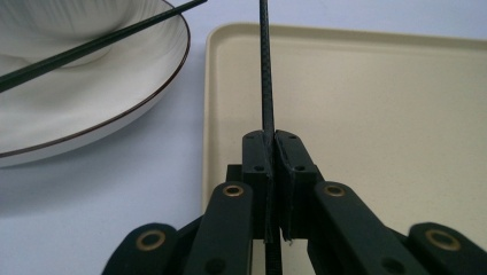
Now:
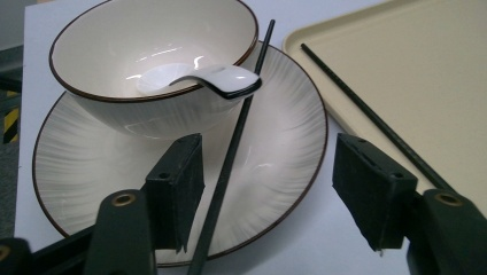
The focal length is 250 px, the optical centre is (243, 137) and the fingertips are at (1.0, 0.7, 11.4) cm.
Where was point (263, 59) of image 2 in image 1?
[164, 18]
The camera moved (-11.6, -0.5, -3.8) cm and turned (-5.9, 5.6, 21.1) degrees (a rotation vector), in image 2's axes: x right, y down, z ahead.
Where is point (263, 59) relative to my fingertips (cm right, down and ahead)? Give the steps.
Match in image 1: (164, 18)
Lens distortion: small
Corrected for the turn = (164, 18) rotated by (5.9, -5.6, -21.1) degrees = (85, 25)
Parallax in x = 85 - 263 = -178 px
Pixels from centre = 85 - 243 = -158 px
Depth = (focal length * move right - pixels from centre * move ahead) / parallax = (250 * (-11.6) - (-158) * (-3.8)) / (-178) = (-2900 - 600.4) / (-178) = -3500.4 / (-178) = 19.7 cm
Right of the camera = (x - centre x) * depth / focal length = (263 - 243) * 19.7 / 250 = 1.6 cm
Down from the camera = (y - centre y) * depth / focal length = (59 - 137) * 19.7 / 250 = -6.1 cm
Offset = (right, down, depth) - fingertips = (1.6, -6.1, 19.7) - (1.0, 0.7, 11.4) = (0.6, -6.8, 8.3) cm
If I closed now, would that point be between the fingertips? no
